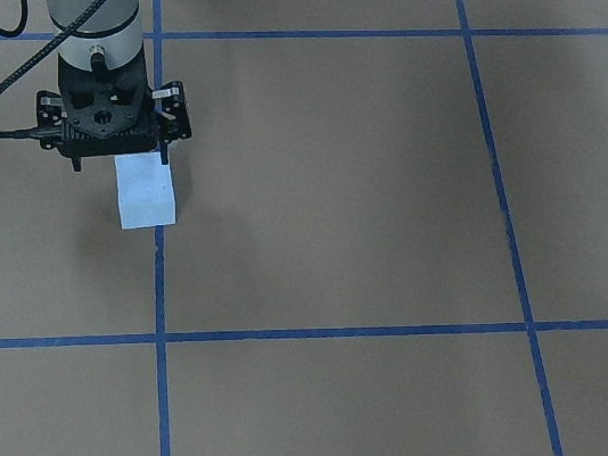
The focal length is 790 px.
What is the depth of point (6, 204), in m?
0.887
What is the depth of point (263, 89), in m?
0.970
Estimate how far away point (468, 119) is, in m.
0.967
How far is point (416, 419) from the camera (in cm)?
81.4
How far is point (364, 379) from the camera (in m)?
0.829
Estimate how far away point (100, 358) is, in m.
0.821
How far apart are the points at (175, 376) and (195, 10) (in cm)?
48.1
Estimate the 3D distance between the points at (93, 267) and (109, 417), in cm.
16.6
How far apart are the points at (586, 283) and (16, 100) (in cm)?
69.4
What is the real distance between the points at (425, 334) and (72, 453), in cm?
39.1
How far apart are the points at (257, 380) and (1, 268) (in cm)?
30.2
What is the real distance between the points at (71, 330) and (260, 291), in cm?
20.7
